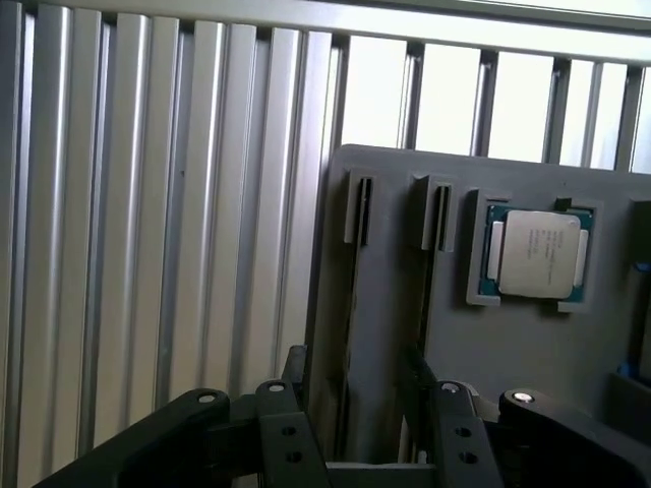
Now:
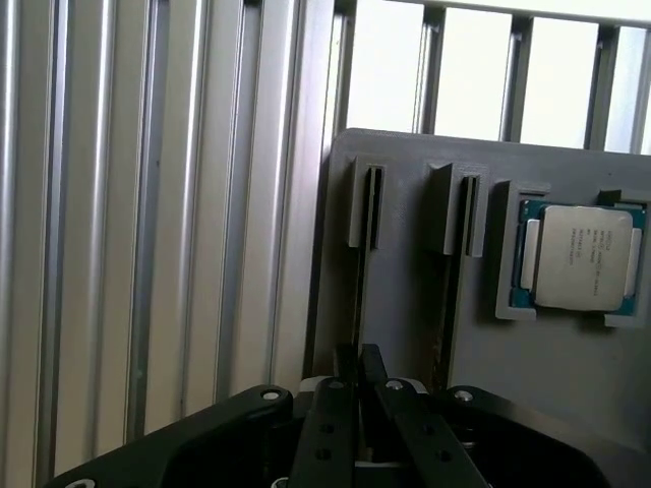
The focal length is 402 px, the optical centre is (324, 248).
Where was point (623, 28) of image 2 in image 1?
[574, 61]
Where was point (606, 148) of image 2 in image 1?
[561, 162]
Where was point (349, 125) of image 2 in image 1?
[344, 142]
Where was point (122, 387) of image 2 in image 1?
[152, 363]
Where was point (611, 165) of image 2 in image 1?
[565, 176]
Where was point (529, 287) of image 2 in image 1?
[494, 277]
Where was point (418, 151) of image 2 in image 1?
[403, 164]
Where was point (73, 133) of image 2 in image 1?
[112, 149]
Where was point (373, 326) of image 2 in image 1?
[364, 311]
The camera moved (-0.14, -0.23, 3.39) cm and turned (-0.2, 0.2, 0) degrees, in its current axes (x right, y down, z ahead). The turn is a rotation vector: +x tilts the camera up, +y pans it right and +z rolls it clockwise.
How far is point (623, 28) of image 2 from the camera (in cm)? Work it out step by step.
Match in image 1: (574, 61)
Lens distortion: small
With the camera's turn undone = (574, 61) rotated by (0.2, -0.2, 0) degrees = (572, 60)
Disparity in x = 572 − 623 = -51 px
Pixels from centre = 572 − 324 = 248 px
Depth = (focal length × move right − pixels from centre × move ahead) ÷ disparity = (402 × (-0.14) − 248 × 3.39) ÷ (-51) = (-56.28 − 840.72) ÷ (-51) = -897 ÷ (-51) = 17.6 cm
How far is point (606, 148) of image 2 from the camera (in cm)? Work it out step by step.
Match in image 1: (561, 162)
Lens distortion: small
With the camera's turn undone = (561, 162) rotated by (0.2, -0.2, 0) degrees = (559, 161)
Disparity in x = 559 − 606 = -47 px
Pixels from centre = 559 − 324 = 235 px
Depth = (focal length × move right − pixels from centre × move ahead) ÷ disparity = (402 × (-0.14) − 235 × 3.39) ÷ (-47) = (-56.28 − 796.65) ÷ (-47) = -852.93 ÷ (-47) = 18.1 cm
